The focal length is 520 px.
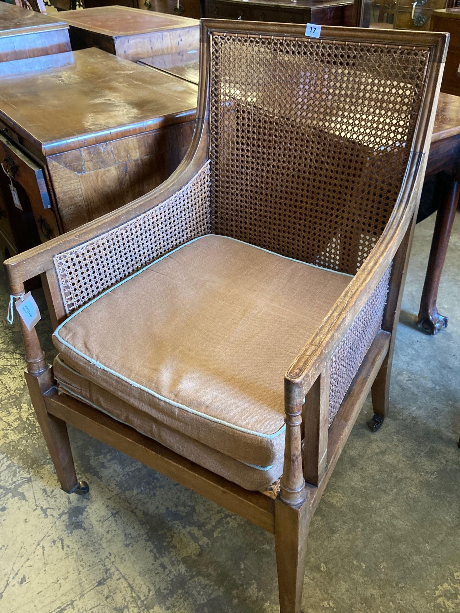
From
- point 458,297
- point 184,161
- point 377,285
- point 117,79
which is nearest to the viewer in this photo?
point 377,285

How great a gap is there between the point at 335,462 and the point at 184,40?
5.79ft

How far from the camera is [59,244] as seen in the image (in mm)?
1047

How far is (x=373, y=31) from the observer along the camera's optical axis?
1.05 metres

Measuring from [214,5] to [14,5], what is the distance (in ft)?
4.59

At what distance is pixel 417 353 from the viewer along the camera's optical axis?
1.74 m

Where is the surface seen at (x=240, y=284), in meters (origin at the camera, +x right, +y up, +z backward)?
(0.02, 0.05, -1.18)

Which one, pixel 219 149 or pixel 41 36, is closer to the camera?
pixel 219 149

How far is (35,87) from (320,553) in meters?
1.55

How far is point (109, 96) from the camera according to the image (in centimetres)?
153

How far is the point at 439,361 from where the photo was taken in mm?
1705

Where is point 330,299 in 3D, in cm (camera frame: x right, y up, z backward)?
(22, 1, -113)

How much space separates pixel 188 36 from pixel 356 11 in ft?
4.14

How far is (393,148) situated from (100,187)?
28.6 inches

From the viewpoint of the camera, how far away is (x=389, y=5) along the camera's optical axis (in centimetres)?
287

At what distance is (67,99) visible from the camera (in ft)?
4.97

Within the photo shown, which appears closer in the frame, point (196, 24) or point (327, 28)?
point (327, 28)

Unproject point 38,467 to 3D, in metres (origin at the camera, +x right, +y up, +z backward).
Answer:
(-0.52, -0.44, -1.42)

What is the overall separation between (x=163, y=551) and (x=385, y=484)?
22.7 inches

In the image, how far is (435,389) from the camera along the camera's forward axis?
1.60 m

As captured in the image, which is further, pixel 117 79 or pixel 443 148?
pixel 117 79

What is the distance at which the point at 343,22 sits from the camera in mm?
3035

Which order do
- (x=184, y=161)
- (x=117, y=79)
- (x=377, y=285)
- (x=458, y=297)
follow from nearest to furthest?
(x=377, y=285)
(x=184, y=161)
(x=117, y=79)
(x=458, y=297)
